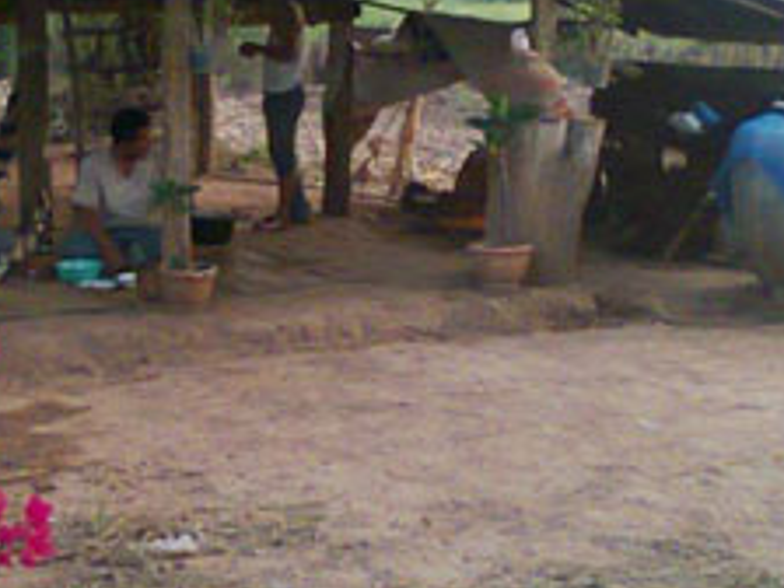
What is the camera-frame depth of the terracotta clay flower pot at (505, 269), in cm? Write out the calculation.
Edges: (470, 265), (532, 265)
True span parallel to the image plane ≈ 33.1 cm
Apparent span = 532 - 470 = 62 px
Focal length ≈ 1620 px
Distance from the camera = focal length · true span / apparent span = 1620 · 33.1 / 62 = 864.9 cm
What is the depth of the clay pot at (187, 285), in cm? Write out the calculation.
Edges: (158, 287), (216, 287)
True span parallel to the image plane ≈ 29.1 cm
Apparent span = 216 - 158 = 58 px
Distance from the camera = focal length · true span / apparent span = 1620 · 29.1 / 58 = 812.8 cm
